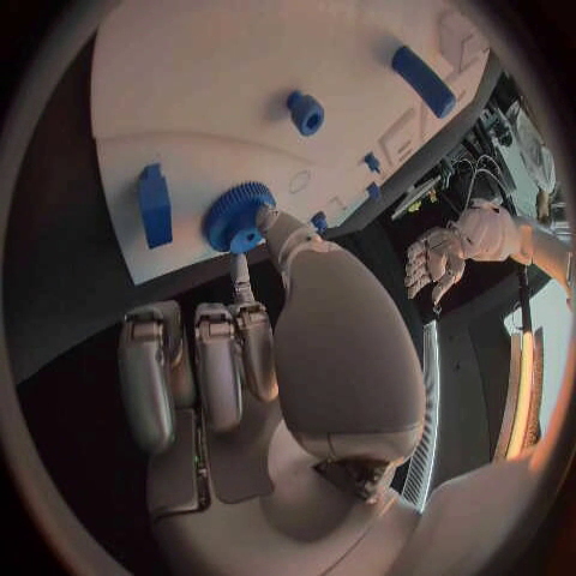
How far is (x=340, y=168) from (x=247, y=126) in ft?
0.403

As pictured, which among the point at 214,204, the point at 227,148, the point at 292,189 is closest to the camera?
the point at 227,148

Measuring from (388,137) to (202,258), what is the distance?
0.234 meters

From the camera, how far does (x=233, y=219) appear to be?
115 millimetres

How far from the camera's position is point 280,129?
0.081 m

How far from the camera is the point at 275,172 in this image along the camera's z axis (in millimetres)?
112

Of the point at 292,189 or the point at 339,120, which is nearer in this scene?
the point at 339,120

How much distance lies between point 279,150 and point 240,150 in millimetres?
29

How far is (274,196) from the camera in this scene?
13.9 cm

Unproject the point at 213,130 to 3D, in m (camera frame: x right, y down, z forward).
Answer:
(-0.035, -0.062, 0.060)

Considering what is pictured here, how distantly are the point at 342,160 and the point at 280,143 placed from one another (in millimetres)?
87

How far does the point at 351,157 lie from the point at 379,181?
17.1cm

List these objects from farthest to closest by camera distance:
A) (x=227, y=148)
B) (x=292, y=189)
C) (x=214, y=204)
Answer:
(x=292, y=189), (x=214, y=204), (x=227, y=148)

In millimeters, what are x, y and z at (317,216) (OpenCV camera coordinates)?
(50, -84, 226)

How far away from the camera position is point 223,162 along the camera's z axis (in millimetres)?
81

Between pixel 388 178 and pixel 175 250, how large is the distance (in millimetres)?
378

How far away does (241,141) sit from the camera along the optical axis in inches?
2.96

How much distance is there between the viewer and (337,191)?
7.88 inches

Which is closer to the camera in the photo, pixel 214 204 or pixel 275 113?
pixel 275 113

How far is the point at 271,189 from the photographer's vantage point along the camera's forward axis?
0.128 meters

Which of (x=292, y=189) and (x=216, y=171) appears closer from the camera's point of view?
(x=216, y=171)

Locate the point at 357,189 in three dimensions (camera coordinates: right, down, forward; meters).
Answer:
(0.122, -0.131, 0.232)

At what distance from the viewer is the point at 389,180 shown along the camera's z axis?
0.285 meters
